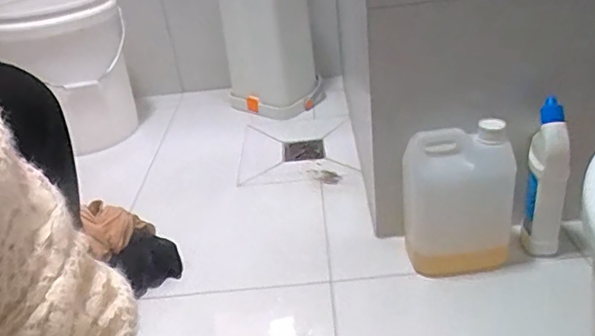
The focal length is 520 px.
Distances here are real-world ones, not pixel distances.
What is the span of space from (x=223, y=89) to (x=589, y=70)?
90.3 centimetres

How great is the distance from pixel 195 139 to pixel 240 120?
132 millimetres

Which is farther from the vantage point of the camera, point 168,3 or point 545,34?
point 168,3

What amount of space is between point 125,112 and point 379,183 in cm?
75.5

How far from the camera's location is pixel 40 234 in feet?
0.677

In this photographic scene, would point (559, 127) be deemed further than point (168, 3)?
No

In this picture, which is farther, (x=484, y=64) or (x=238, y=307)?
(x=484, y=64)

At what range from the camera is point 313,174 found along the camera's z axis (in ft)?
3.679

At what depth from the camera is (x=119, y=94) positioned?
1327 mm

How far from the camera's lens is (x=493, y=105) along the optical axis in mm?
1120

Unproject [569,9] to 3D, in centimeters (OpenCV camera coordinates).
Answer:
(41.0, -23.8, 78.6)

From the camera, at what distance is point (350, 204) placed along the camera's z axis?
1004mm

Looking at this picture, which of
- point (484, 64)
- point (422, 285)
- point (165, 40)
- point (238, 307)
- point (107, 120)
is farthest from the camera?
point (165, 40)

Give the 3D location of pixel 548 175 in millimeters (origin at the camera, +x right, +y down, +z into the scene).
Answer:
(361, 11, 750)

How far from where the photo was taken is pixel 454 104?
45.93 inches

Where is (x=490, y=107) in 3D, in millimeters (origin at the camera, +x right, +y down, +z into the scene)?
(415, -131, 1124)

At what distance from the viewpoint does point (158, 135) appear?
1.427 metres

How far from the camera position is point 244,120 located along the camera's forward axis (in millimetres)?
1365

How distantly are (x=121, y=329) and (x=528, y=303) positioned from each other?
69.5 cm

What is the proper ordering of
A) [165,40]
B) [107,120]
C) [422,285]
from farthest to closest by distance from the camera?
[165,40], [107,120], [422,285]

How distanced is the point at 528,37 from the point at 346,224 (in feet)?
1.518

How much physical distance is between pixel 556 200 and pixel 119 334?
0.721 metres

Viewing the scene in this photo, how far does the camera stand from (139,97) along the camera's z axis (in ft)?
5.022
